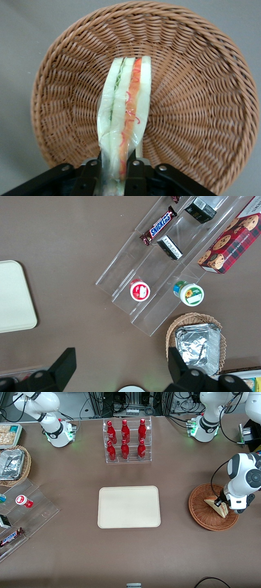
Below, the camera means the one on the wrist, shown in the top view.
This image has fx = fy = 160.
What's the camera depth reading for point (210,185)? Tell me briefly. -> 212 millimetres from the camera.
Kindly provide the distance between the wrapped sandwich located at (124,118) and the wicker basket located at (195,81). Tell me briefly. -> ~136 millimetres
What is the distance between the camera and the wrapped sandwich located at (124,118)? Tell me briefly. -> It's about 147 millimetres away.
What depth would a depth sensor at the camera report for the wicker basket located at (195,81)? Tell me briefly. -> Roughly 228 millimetres.
Can you tell how far point (17,101) is from the camera? Tell me briefly. -> Maybe 277 millimetres.
how far away is point (58,187) from the camera in this shot
Tell me briefly. -> Estimated at 101 millimetres.
What's the camera's distance to point (150,126)? Tell me briefly. -> The camera is 249 millimetres from point (150,126).
